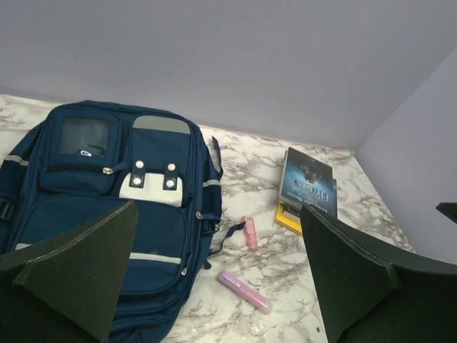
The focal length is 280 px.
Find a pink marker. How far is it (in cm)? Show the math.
Location: (227, 279)
Edges: (219, 273), (270, 309)
Span in pixels = √((270 - 219)² + (309 - 273)²) = 62 px
Real span ≈ 12.1 cm
Distance from the camera = focal length × real span / span in pixels = 280 × 12.1 / 62 = 54.6 cm
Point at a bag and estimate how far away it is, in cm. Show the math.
Location: (96, 156)
Edges: (30, 131), (198, 271)
Span in pixels = √((198 - 30)² + (271 - 131)²) = 219 px
Real span ≈ 38.7 cm
Distance from the camera = focal length × real span / span in pixels = 280 × 38.7 / 219 = 49.5 cm
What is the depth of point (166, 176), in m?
0.525
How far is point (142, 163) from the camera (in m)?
0.525
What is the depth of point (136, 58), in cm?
65.4
